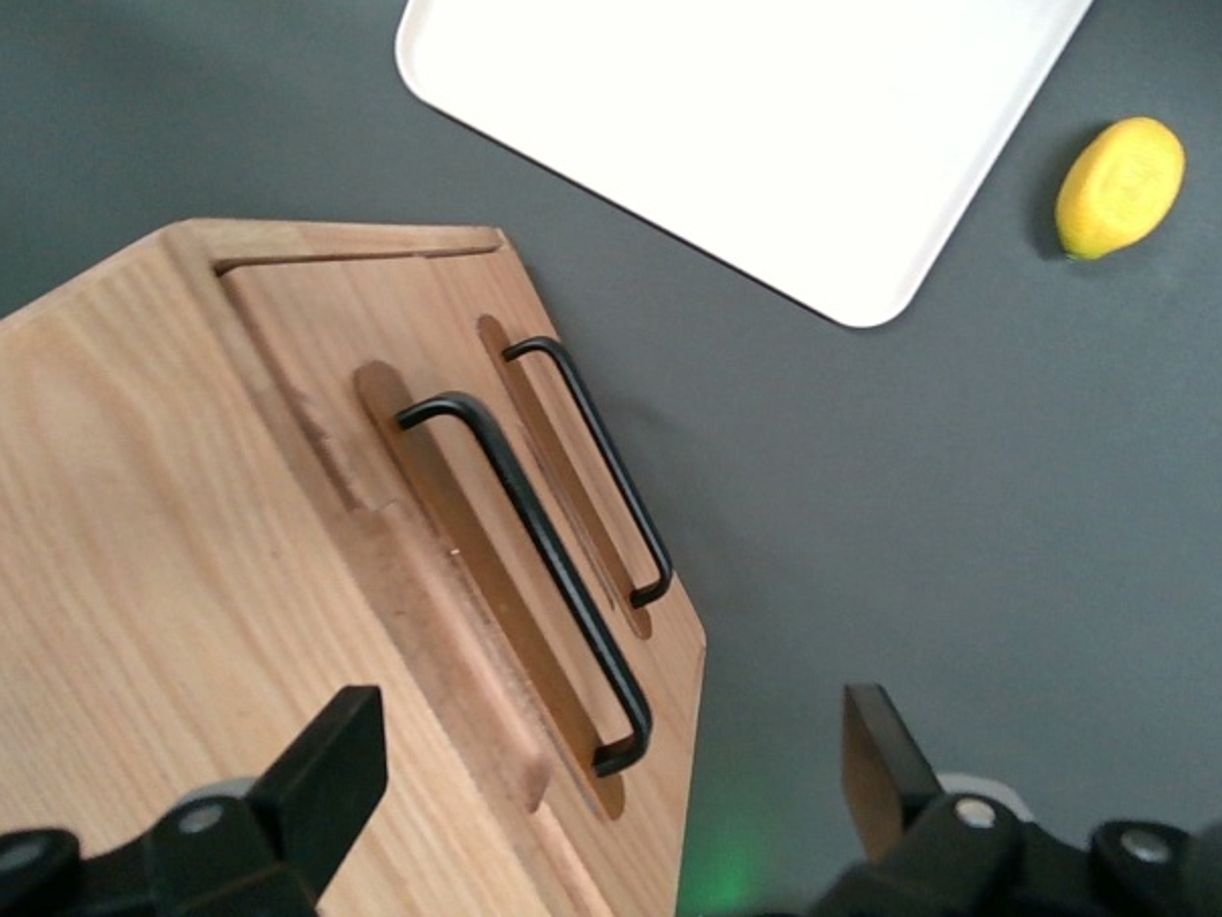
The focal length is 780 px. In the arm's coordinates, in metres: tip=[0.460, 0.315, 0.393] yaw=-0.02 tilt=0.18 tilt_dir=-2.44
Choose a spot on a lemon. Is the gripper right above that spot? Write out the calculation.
Lemon: pixel (1117, 185)
Where the gripper would land: (721, 364)
Offset right in the image ~ 0.232 m
Offset up in the image ~ 0.112 m
Image right, in the arm's axes = (cos(yaw), sin(yaw)) = (cos(-0.02), sin(-0.02)) = (1.000, -0.020)
Image up, in the arm's axes = (-sin(yaw), cos(yaw)) = (0.020, 1.000)
Move = offset right * image right + offset up * image up = 0.232 * (1.000, -0.020) + 0.112 * (0.020, 1.000) = (0.234, 0.107) m
New position = tip + move = (0.460, 0.315) + (0.234, 0.107) = (0.694, 0.422) m
Length of the move = sqrt(0.234**2 + 0.107**2) = 0.257 m
Lined up (within 0.02 m)? 0.257 >= 0.02, so no
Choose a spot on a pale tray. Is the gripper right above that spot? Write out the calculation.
Pale tray: pixel (767, 90)
Where the gripper would land: (721, 364)
Offset right in the image ~ 0.030 m
Offset up in the image ~ 0.178 m
Image right, in the arm's axes = (cos(yaw), sin(yaw)) = (cos(-0.02), sin(-0.02)) = (1.000, -0.020)
Image up, in the arm's axes = (-sin(yaw), cos(yaw)) = (0.020, 1.000)
Move = offset right * image right + offset up * image up = 0.030 * (1.000, -0.020) + 0.178 * (0.020, 1.000) = (0.034, 0.177) m
New position = tip + move = (0.460, 0.315) + (0.034, 0.177) = (0.494, 0.492) m
Length of the move = sqrt(0.034**2 + 0.177**2) = 0.180 m
Lined up (within 0.02 m)? 0.180 >= 0.02, so no
